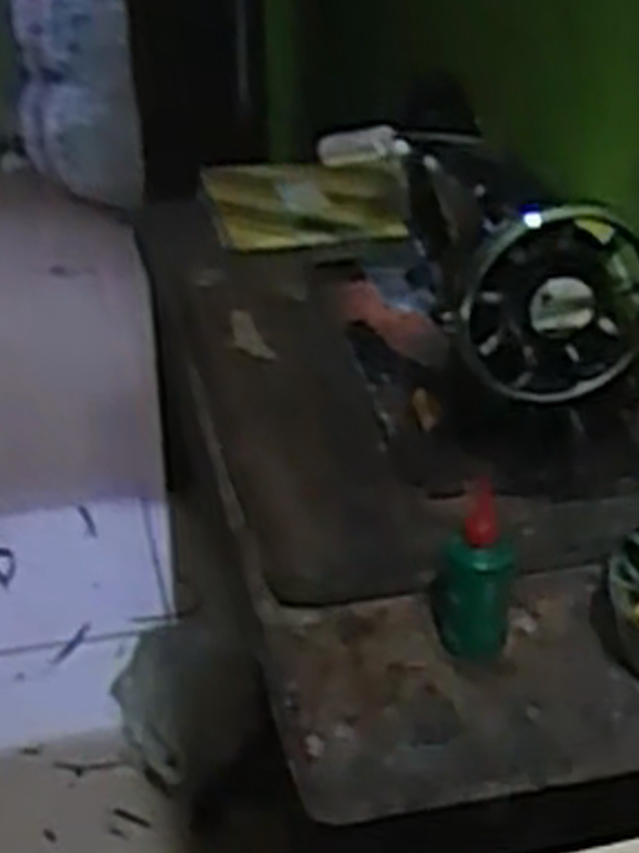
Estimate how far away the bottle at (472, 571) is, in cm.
92.3
